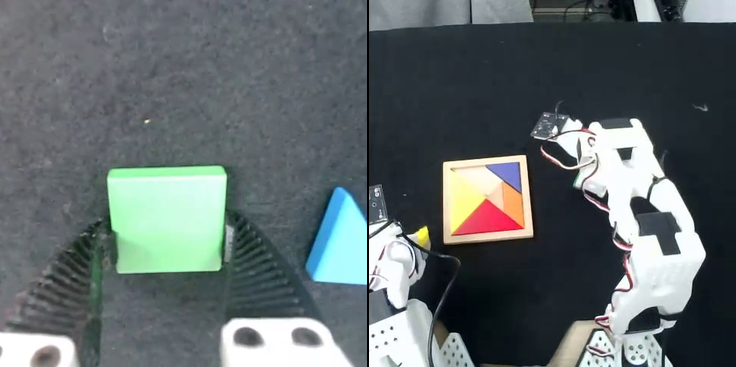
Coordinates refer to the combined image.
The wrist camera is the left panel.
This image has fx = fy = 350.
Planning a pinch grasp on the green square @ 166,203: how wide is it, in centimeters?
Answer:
3.6 cm.
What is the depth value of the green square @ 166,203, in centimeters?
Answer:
10.5 cm.
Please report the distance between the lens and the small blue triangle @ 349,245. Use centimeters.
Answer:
12.1 cm.
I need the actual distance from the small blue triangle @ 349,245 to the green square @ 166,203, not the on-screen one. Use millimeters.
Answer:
68 mm.
